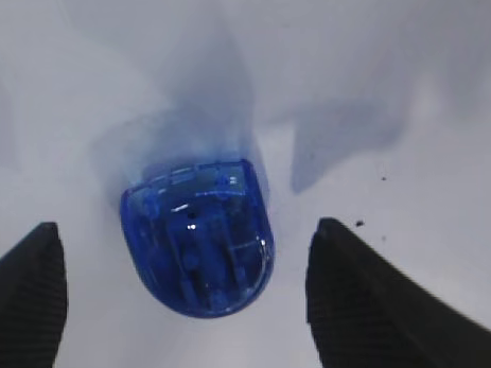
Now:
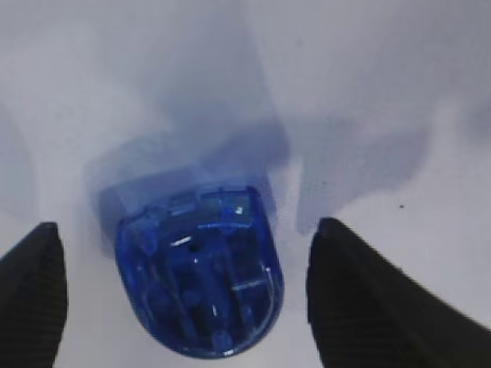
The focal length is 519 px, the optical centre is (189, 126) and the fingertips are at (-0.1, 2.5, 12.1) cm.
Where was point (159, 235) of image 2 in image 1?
[161, 202]
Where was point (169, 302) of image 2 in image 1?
[170, 265]
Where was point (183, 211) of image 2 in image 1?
[182, 180]
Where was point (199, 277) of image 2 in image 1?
[198, 241]
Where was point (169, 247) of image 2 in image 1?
[170, 213]
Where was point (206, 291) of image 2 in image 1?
[203, 254]
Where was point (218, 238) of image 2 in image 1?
[215, 204]
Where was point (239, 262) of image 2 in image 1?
[233, 227]
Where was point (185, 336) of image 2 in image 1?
[184, 297]
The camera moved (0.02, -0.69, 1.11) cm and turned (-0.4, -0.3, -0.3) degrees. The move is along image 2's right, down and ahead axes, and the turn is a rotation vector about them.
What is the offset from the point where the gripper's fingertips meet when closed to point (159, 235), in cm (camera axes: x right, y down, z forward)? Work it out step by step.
In image 1: (161, 202)
Lens distortion: small
Corrected for the turn = (161, 202) rotated by (0.4, 0.3, 0.3) degrees = (163, 198)
Disparity in y = 198 - 235 = -37 px
Pixels from centre = 198 - 126 = 72 px
Depth = (focal length * move down - pixels from centre * move ahead) / disparity = (519 * (-0.69) - 72 * 1.11) / (-37) = (-358.11 - 79.92) / (-37) = -438.03 / (-37) = 11.8 cm
Right of the camera = (x - centre x) * depth / focal length = (159 - 189) * 11.8 / 519 = -0.7 cm
Down from the camera = (y - centre y) * depth / focal length = (235 - 126) * 11.8 / 519 = 2.5 cm
From the fingertips = (right, down, depth) - fingertips = (-0.7, 2.5, 11.8) - (-0.1, 2.5, 12.1) = (-0.6, 0.0, -0.3) cm
Between the fingers? yes
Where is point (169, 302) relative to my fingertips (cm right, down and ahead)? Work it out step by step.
In image 1: (170, 265)
Lens distortion: small
Corrected for the turn = (170, 265) rotated by (0.4, 0.3, 0.3) degrees = (172, 261)
Disparity in y = 261 - 302 = -41 px
Pixels from centre = 261 - 126 = 135 px
Depth = (focal length * move down - pixels from centre * move ahead) / disparity = (519 * (-0.69) - 135 * 1.11) / (-41) = (-358.11 - 149.85) / (-41) = -507.96 / (-41) = 12.4 cm
Right of the camera = (x - centre x) * depth / focal length = (169 - 189) * 12.4 / 519 = -0.5 cm
Down from the camera = (y - centre y) * depth / focal length = (302 - 126) * 12.4 / 519 = 4.2 cm
From the fingertips = (right, down, depth) - fingertips = (-0.5, 4.2, 12.4) - (-0.1, 2.5, 12.1) = (-0.4, 1.7, 0.3) cm
Between the fingers? maybe
